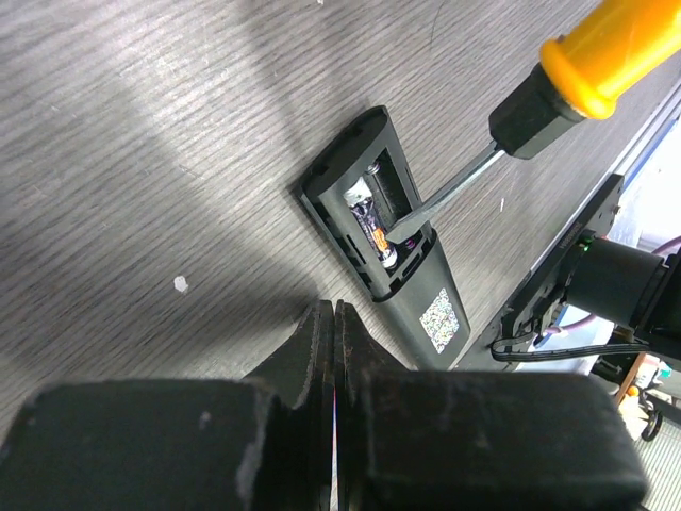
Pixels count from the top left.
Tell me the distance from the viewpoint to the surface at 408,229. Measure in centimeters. Around 14.4 cm.
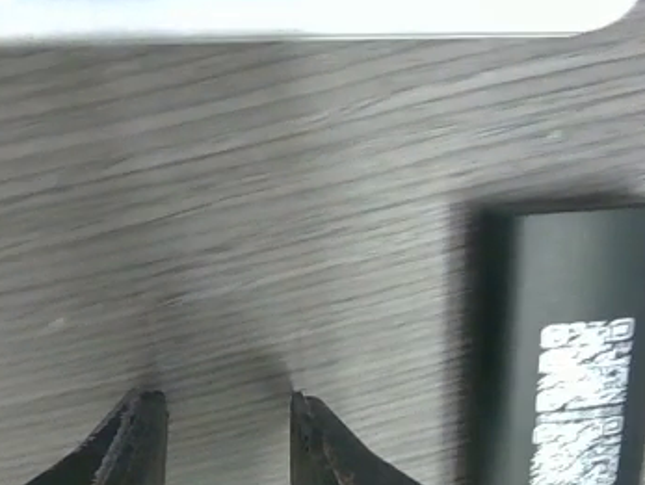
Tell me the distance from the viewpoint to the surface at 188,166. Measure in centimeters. Around 14.0 cm.
